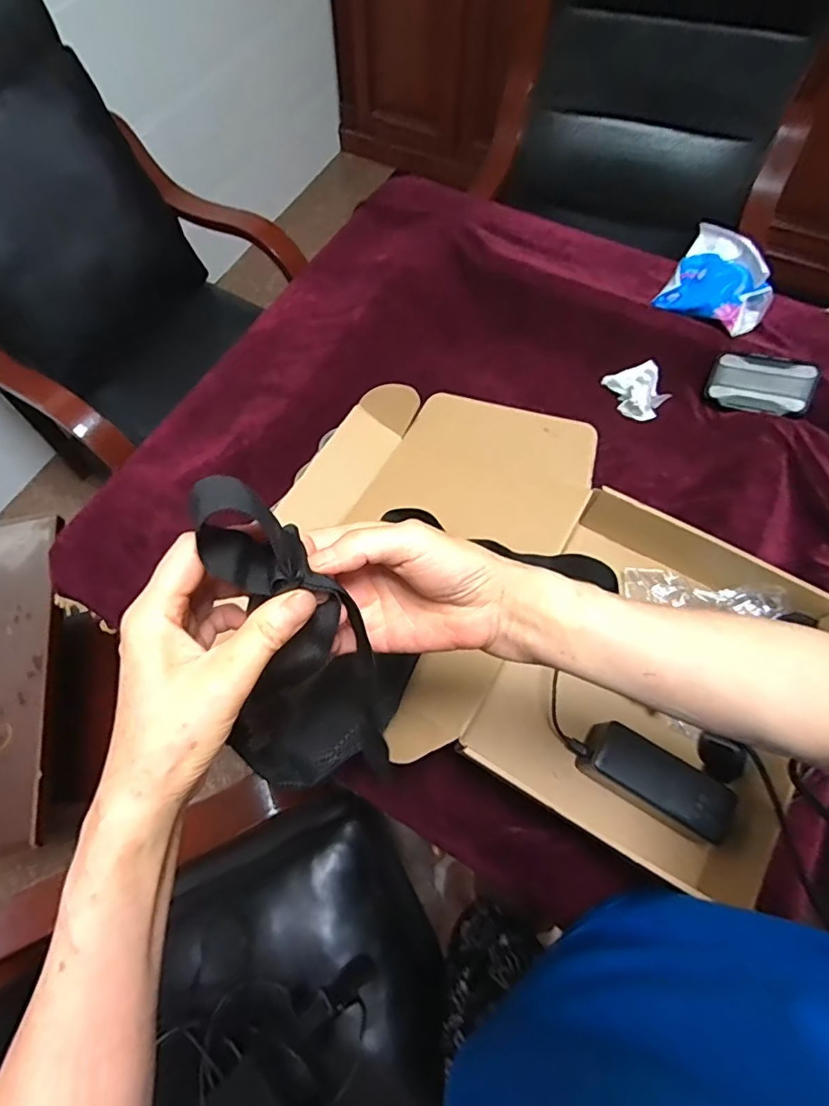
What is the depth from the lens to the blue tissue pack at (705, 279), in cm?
78.7
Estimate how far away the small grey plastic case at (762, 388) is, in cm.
74.9
